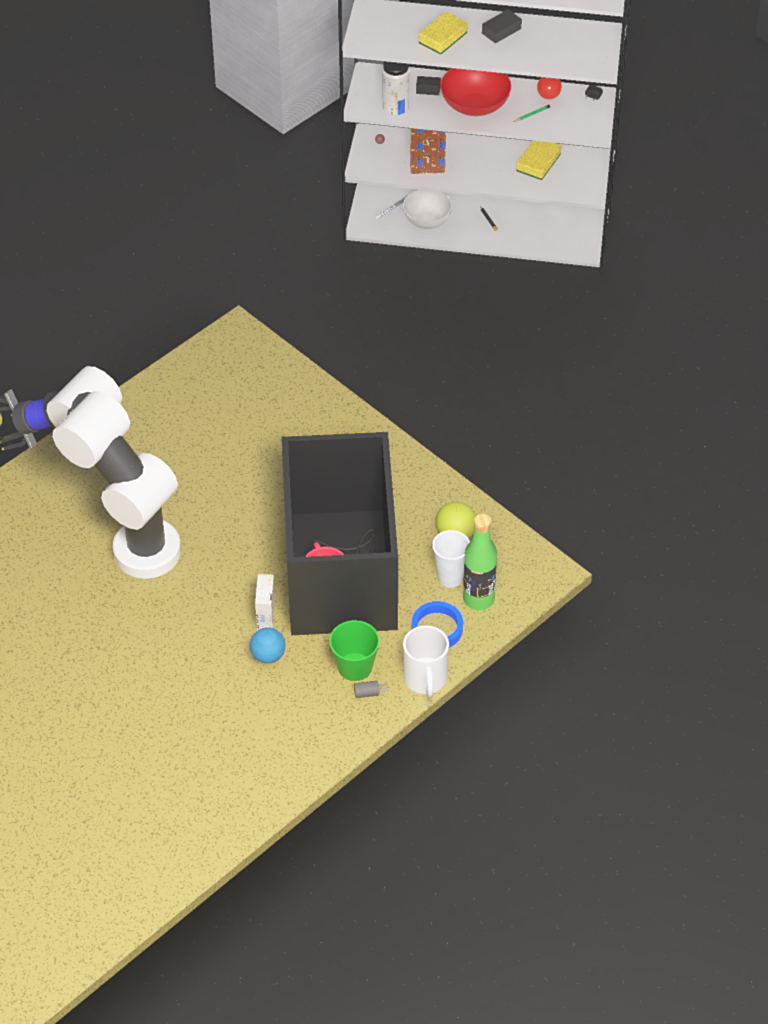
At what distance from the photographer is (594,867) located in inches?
195.30

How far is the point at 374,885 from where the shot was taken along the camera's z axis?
4.935m

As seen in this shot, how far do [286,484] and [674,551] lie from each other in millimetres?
1364

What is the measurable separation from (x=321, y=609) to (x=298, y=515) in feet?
0.972

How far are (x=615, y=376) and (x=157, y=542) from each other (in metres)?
1.675

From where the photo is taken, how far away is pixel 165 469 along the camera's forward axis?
4.441 metres

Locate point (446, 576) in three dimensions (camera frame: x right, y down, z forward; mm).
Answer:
(117, 121, 4517)

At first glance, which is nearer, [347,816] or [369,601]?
[369,601]

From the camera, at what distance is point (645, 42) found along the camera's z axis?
661.8 cm

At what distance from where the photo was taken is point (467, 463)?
222.64 inches

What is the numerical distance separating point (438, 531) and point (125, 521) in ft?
1.966

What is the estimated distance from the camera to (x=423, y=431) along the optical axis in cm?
571.9

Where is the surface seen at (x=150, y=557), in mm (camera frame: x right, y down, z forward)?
(-442, 86, 4550)

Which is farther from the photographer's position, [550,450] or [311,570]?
[550,450]

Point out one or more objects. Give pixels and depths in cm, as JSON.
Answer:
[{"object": "cup", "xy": [354, 649], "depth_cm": 444.0}]

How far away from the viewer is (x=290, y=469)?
179.23 inches

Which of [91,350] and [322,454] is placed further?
[91,350]

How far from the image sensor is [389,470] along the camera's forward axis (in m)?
4.443
